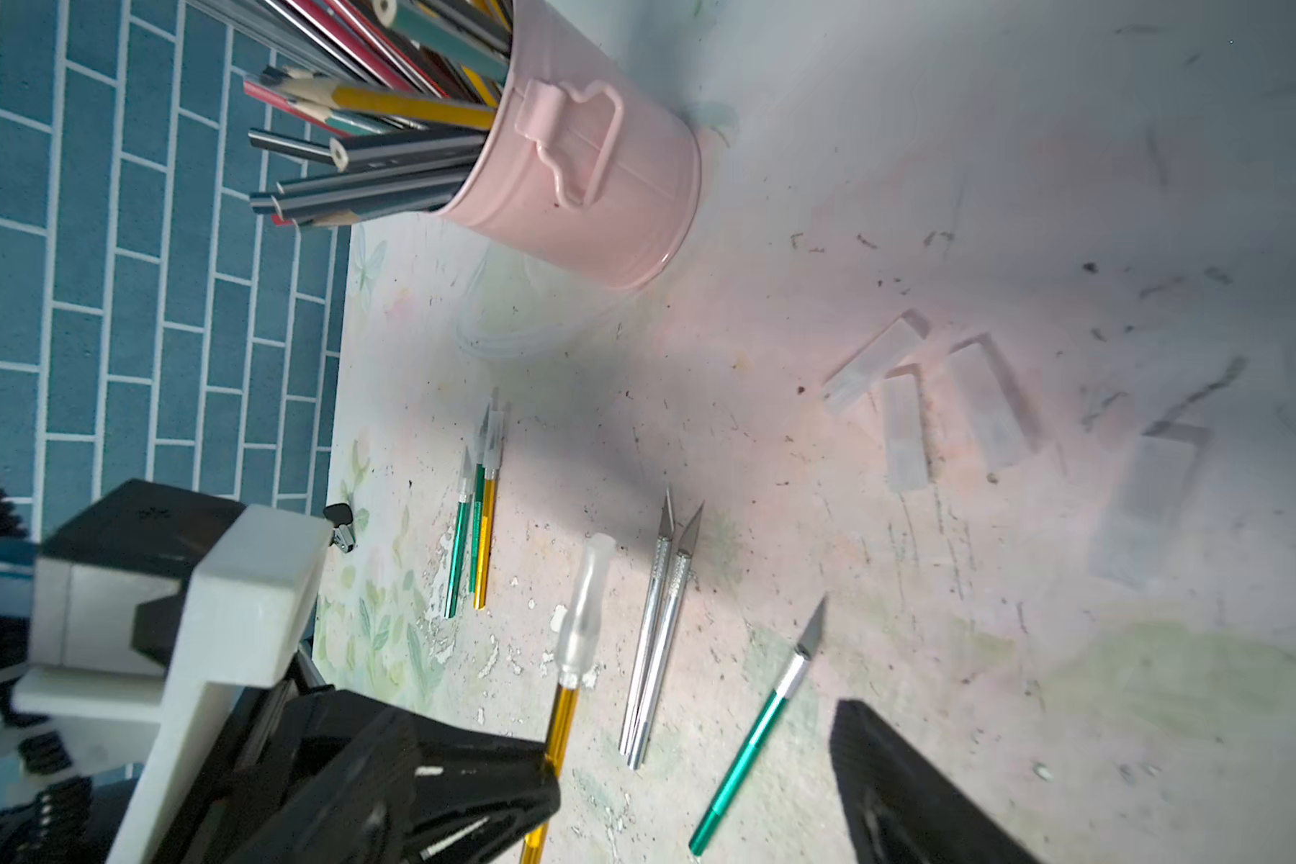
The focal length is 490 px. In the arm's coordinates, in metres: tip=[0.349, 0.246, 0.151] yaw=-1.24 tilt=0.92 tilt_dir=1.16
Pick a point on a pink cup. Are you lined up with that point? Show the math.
Pink cup: at (583, 187)
Going straight down, the gripper lands at: (856, 614)
Offset right in the picture ≈ -0.075 m
Offset up in the picture ≈ 0.164 m
Picture right, in the arm's axes = (cos(yaw), sin(yaw)) = (cos(-1.24), sin(-1.24)) = (0.325, -0.946)
Picture up, in the arm's axes = (-sin(yaw), cos(yaw)) = (0.946, 0.325)
Move = offset right * picture right + offset up * picture up = -0.075 * (0.325, -0.946) + 0.164 * (0.946, 0.325) = (0.131, 0.124) m
New position = tip + move = (0.349, 0.246) + (0.131, 0.124) = (0.480, 0.370) m
Length of the move = sqrt(0.131^2 + 0.124^2) = 0.180 m
Lined up (within 0.02 m)? 0.180 >= 0.02, so no
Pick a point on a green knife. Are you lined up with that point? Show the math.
Green knife: at (468, 469)
Going straight down, the gripper lands at: (856, 614)
Offset right in the picture ≈ -0.285 m
Offset up in the picture ≈ 0.065 m
Picture right, in the arm's axes = (cos(yaw), sin(yaw)) = (cos(-1.24), sin(-1.24)) = (0.325, -0.946)
Picture up, in the arm's axes = (-sin(yaw), cos(yaw)) = (0.946, 0.325)
Move = offset right * picture right + offset up * picture up = -0.285 * (0.325, -0.946) + 0.065 * (0.946, 0.325) = (-0.031, 0.291) m
New position = tip + move = (0.349, 0.246) + (-0.031, 0.291) = (0.318, 0.537) m
Length of the move = sqrt((-0.031)^2 + 0.291^2) = 0.293 m
Lined up (within 0.02 m)? 0.293 >= 0.02, so no
